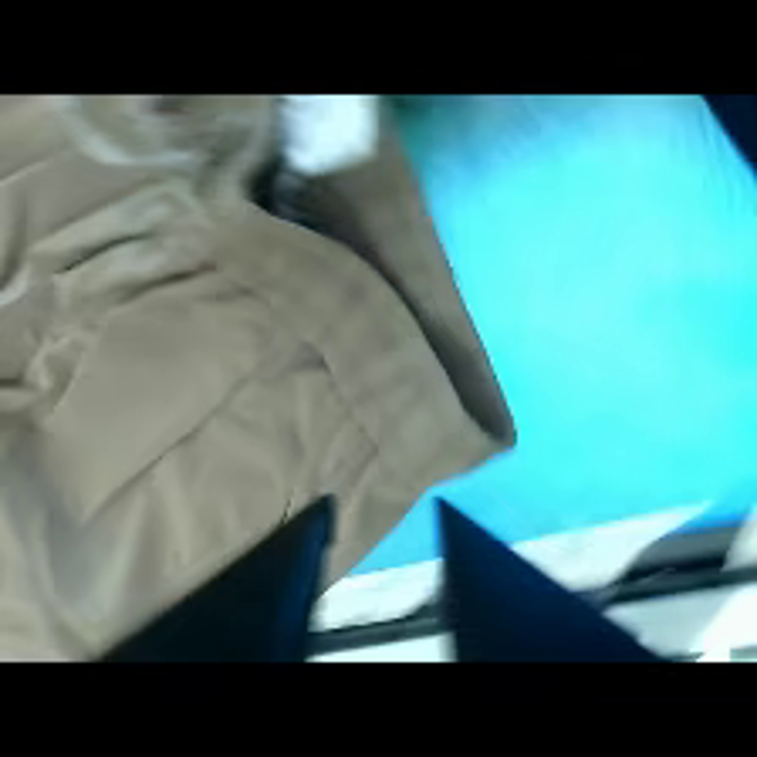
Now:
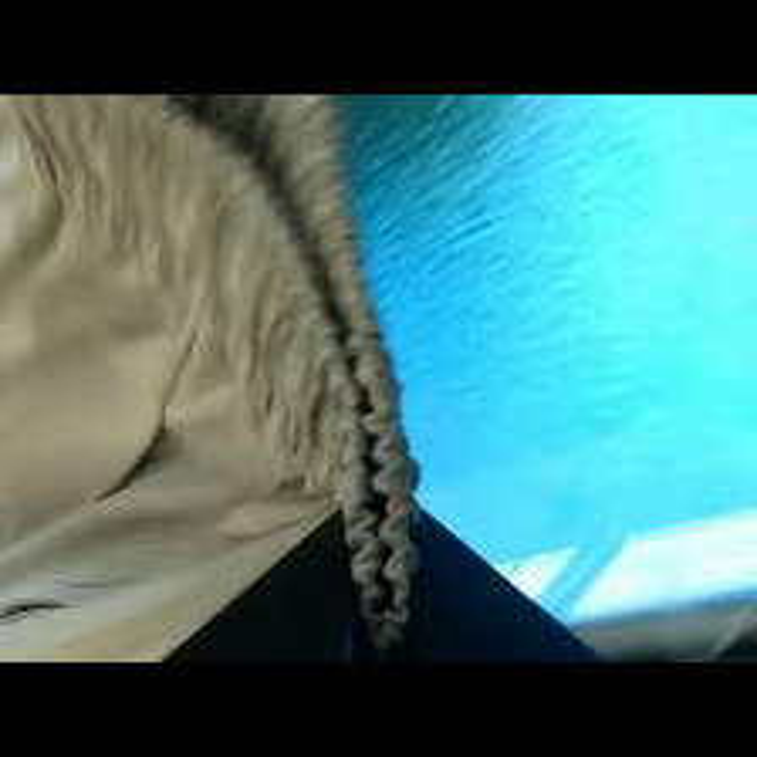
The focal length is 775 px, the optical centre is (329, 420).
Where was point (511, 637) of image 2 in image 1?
on the gripper
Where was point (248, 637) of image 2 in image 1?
on the gripper
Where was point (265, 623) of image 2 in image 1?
on the gripper
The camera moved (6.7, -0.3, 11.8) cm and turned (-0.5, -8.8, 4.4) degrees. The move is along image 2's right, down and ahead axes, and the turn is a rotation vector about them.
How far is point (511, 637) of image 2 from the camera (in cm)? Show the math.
In image 1: it moves with the camera, so can't triangulate
Depth: about 10.9 cm
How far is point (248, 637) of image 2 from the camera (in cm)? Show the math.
In image 1: it moves with the camera, so can't triangulate
Depth: about 10.8 cm
